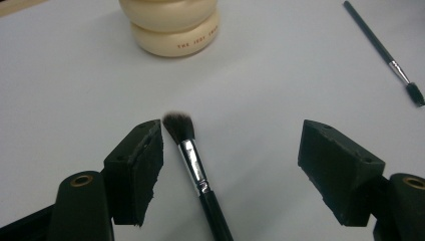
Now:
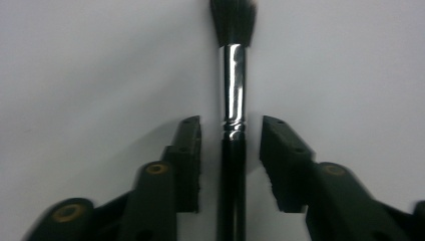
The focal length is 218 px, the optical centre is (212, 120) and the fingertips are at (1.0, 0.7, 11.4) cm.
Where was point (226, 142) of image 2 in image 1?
[202, 196]
